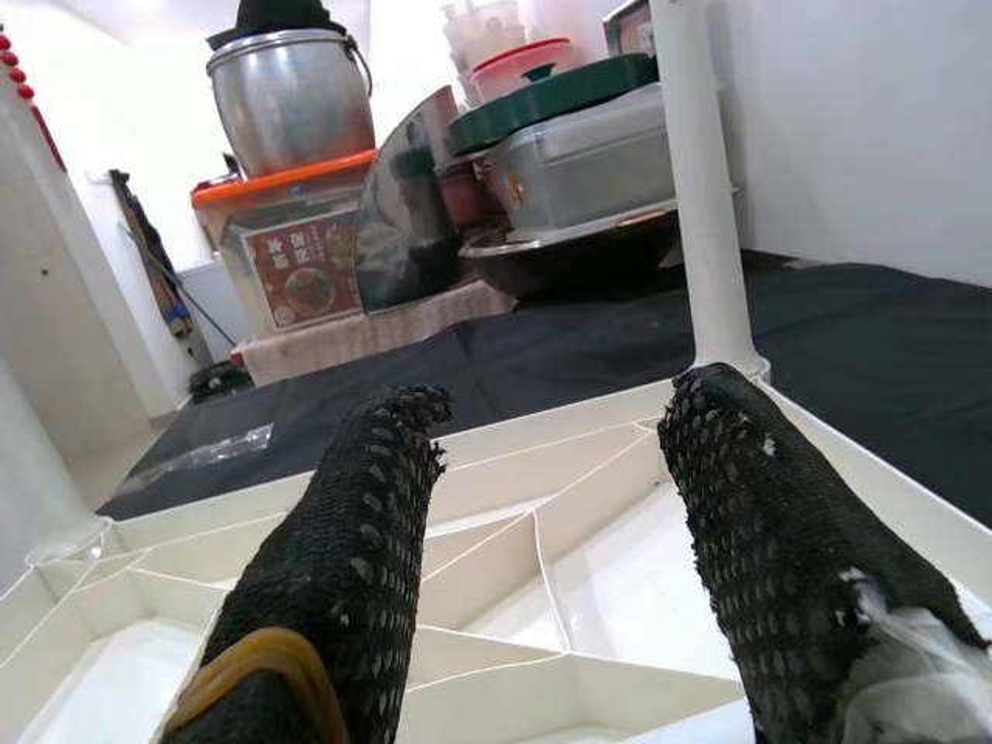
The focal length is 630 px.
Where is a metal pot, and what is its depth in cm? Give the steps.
Pixel: (290, 93)
Edge pixels: (221, 114), (369, 80)
Size in the image = √((369 - 221)² + (114 - 80)²) = 152 px
Actual size ≈ 26.1 cm
Depth = focal length · actual size / size in the image = 630 · 26.1 / 152 = 108.2 cm
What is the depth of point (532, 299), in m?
0.872
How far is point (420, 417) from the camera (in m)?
0.097
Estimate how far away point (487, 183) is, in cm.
114.0
